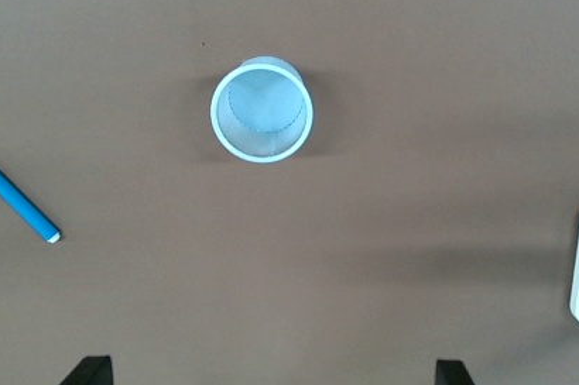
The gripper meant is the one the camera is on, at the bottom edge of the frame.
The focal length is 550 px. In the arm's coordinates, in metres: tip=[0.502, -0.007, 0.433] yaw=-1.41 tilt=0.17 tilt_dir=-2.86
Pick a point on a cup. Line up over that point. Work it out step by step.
Cup: at (218, 123)
Spot straight below the gripper: (293, 118)
Offset right in the image: about -0.065 m
Offset up in the image: about 0.010 m
Image right, in the arm's axes = (cos(yaw), sin(yaw)) = (cos(-1.41), sin(-1.41)) = (0.160, -0.987)
Image up, in the arm's axes = (-sin(yaw), cos(yaw)) = (0.987, 0.160)
Move = offset right * image right + offset up * image up = -0.065 * (0.160, -0.987) + 0.010 * (0.987, 0.160) = (-0.001, 0.066) m
New position = tip + move = (0.502, -0.007) + (-0.001, 0.066) = (0.501, 0.059) m
Length of the move = sqrt((-0.001)^2 + 0.066^2) = 0.066 m
Already lined up (within 0.02 m)? 0.066 >= 0.02, so no
